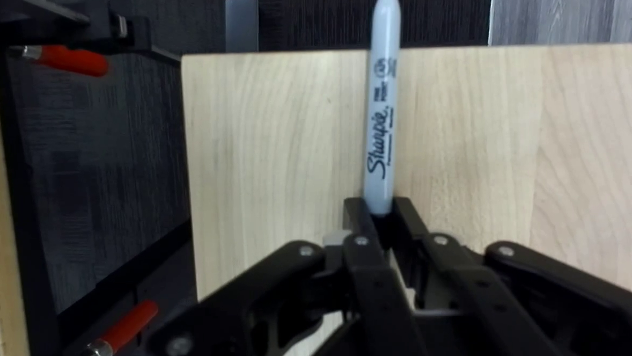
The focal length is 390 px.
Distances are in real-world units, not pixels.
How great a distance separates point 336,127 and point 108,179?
3.647ft

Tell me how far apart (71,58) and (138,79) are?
0.835 m

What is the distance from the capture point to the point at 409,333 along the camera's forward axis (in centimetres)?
7.8

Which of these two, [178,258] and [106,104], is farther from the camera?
[106,104]

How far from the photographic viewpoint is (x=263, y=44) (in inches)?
40.91

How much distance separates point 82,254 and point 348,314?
50.37 inches

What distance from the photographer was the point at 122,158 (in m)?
1.095

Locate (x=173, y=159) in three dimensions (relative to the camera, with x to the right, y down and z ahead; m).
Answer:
(-0.394, -0.052, 1.082)

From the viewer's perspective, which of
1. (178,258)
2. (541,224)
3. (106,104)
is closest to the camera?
(541,224)

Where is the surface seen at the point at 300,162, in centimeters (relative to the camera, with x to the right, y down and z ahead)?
(-0.7, -0.7, 17.8)

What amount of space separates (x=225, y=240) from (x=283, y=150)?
0.173ft

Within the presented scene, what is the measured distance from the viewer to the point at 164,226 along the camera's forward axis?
1115 mm

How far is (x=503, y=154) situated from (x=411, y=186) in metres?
0.040

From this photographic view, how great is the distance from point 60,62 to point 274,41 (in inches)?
31.24

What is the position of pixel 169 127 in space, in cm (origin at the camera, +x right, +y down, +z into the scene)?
(-40.1, -13.8, 107.2)

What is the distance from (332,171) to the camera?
177mm

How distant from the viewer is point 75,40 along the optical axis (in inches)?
9.37

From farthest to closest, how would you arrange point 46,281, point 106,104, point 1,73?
1. point 106,104
2. point 46,281
3. point 1,73

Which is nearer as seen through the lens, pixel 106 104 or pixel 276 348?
pixel 276 348

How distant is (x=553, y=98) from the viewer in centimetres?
16.3

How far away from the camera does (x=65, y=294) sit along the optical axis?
46.71 inches

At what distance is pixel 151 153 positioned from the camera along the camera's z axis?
1085mm

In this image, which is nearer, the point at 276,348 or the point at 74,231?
the point at 276,348
